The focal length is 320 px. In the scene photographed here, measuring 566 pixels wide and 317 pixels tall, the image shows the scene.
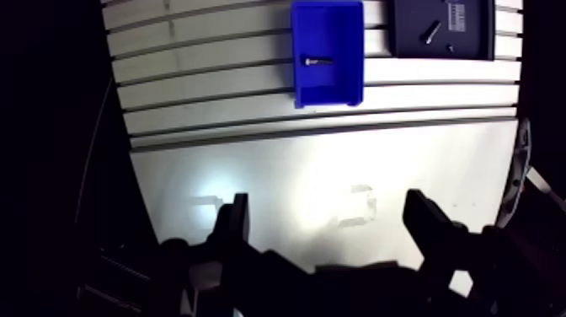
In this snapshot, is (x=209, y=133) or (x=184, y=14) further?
(x=209, y=133)

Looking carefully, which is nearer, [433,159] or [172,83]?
[172,83]

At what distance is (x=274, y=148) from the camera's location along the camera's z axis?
0.57 meters

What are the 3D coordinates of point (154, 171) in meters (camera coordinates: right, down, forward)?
(-0.220, 0.018, 0.587)

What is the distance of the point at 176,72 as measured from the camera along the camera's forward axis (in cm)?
52.2

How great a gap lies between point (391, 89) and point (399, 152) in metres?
0.12

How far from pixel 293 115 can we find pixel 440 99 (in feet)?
0.91

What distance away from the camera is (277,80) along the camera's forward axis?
0.53 meters

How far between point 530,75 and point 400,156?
1.56 m

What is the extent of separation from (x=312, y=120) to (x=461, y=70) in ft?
1.00

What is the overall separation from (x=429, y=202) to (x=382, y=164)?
453mm

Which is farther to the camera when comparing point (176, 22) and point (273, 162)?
point (273, 162)

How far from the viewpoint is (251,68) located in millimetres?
518

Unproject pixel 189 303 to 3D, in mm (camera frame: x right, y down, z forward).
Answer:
(-28, 48, 101)

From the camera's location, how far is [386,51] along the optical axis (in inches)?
19.75

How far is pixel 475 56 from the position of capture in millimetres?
488

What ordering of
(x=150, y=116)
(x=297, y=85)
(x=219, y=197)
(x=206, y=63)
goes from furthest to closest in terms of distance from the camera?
1. (x=219, y=197)
2. (x=150, y=116)
3. (x=206, y=63)
4. (x=297, y=85)

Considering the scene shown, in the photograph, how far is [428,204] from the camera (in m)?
0.14

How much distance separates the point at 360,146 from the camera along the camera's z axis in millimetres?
565

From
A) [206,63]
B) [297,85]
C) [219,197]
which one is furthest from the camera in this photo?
[219,197]

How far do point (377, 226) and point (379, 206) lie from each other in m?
0.05

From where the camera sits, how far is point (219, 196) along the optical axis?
615mm

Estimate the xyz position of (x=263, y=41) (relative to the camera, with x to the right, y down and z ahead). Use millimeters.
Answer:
(-12, -194, 499)
